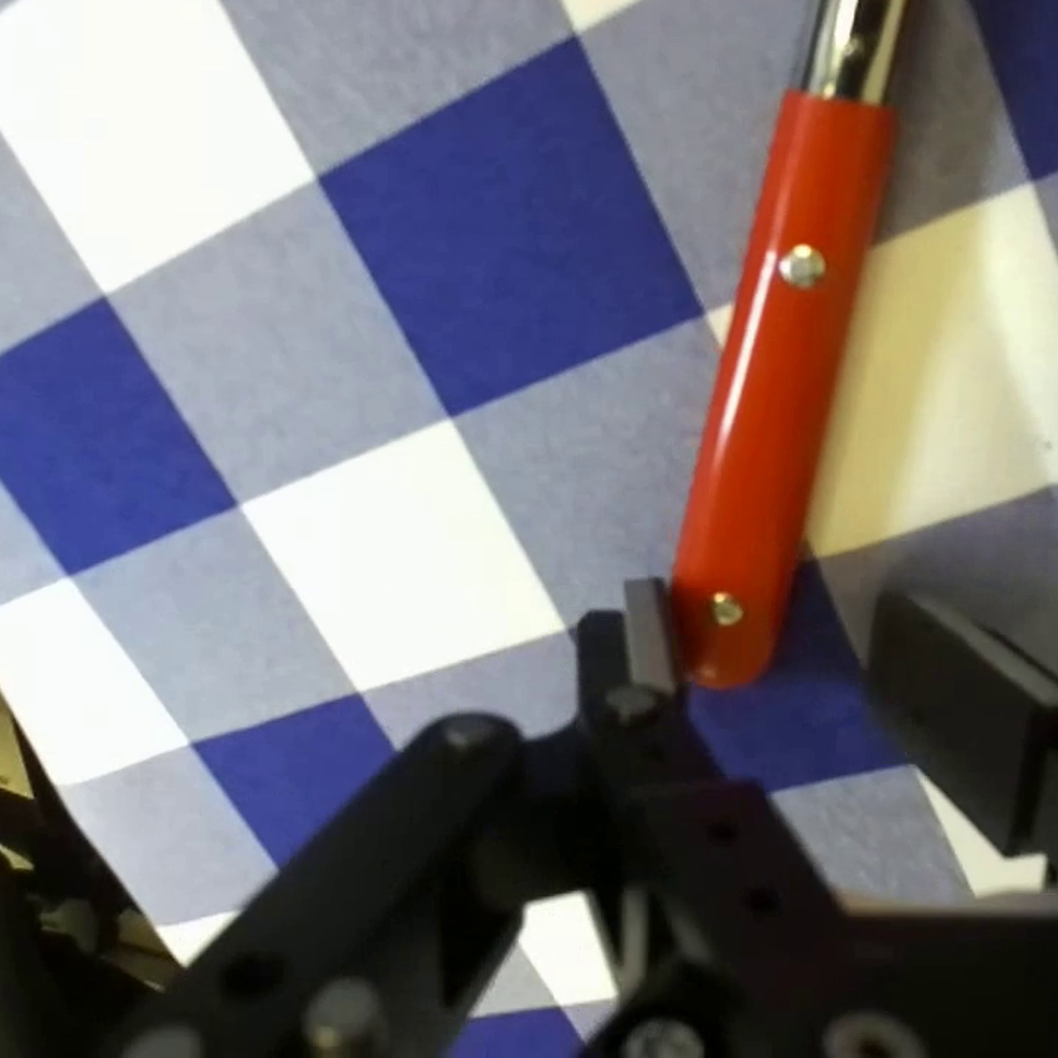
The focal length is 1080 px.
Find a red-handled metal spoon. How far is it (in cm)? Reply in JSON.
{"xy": [785, 368], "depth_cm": 14.8}
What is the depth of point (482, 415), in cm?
17.3
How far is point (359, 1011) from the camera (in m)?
0.085
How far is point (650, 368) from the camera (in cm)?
16.2
